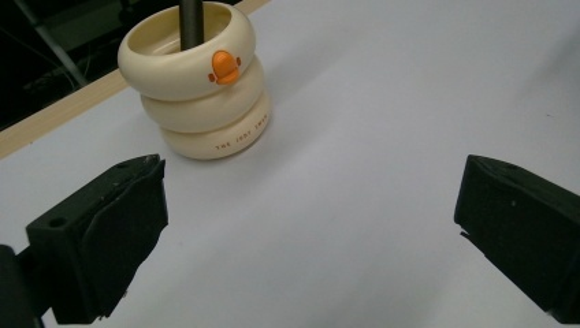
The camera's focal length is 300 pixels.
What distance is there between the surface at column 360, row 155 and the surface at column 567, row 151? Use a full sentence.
The segment joining the surface at column 360, row 155 and the surface at column 567, row 151 has a length of 15.2 cm.

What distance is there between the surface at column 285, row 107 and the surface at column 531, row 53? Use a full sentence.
The segment joining the surface at column 285, row 107 and the surface at column 531, row 53 has a length of 25.6 cm.

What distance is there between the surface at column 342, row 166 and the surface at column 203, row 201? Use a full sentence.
The segment joining the surface at column 342, row 166 and the surface at column 203, row 201 has a length of 11.4 cm.

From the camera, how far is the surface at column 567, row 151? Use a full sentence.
The image puts the surface at column 567, row 151 at a depth of 22.2 cm.

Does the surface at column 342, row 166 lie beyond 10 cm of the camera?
yes

